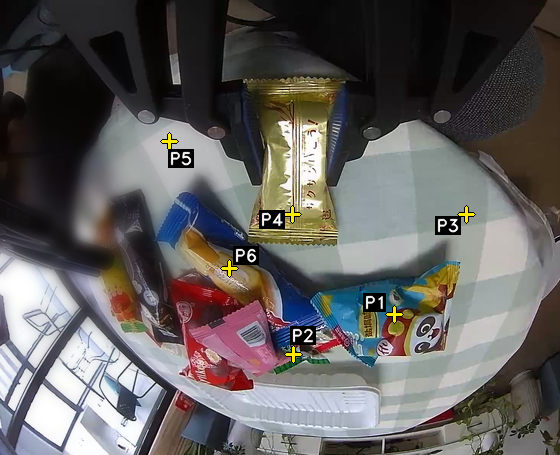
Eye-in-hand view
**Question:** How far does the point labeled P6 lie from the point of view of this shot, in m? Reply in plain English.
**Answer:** Somewhere near 0.157 m.

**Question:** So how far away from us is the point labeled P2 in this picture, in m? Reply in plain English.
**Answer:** It's roughly 0.197 m from the lens.

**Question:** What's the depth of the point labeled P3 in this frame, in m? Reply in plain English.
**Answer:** It's about 0.124 m away.

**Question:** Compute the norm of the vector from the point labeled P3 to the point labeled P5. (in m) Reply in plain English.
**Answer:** My estimate is 0.215 m.

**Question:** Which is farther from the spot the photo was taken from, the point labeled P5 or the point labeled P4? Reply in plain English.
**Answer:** The point labeled P5 is the more distant one.

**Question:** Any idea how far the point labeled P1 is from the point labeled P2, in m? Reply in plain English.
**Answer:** About 0.107 m, straight-line.

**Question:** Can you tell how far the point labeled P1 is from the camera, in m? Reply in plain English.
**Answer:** I'd say 0.135 m.

